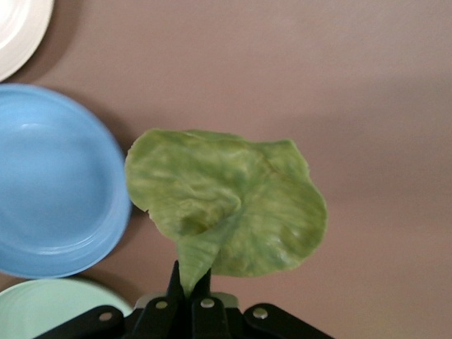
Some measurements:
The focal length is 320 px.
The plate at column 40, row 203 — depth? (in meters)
The depth is 0.332 meters.

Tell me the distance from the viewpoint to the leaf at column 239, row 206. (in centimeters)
About 13.7 centimeters from the camera.

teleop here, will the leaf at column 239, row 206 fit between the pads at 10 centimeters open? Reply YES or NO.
YES

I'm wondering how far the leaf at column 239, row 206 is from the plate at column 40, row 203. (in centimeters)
Just about 27.5 centimeters.

